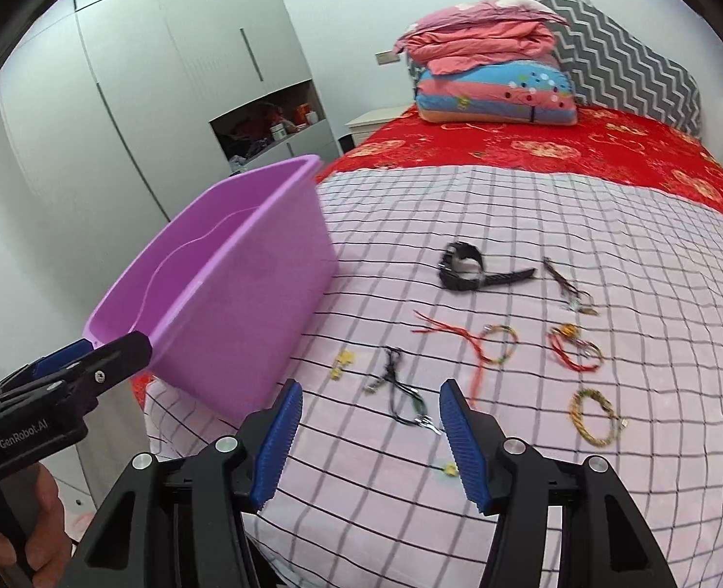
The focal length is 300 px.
distance camera to the spot at (462, 312) ... 14 in
distance between the spot at (286, 475) and the spot at (156, 390) ... 12 in
relative depth the spot at (554, 141) wrt the spot at (156, 390) ... 13 in
the spot at (158, 215) depth ... 50 in
3D dist the spot at (462, 312) to the spot at (158, 215) ... 61 in
farther from camera (the spot at (286, 475) vs the spot at (377, 242)) ... the spot at (377, 242)
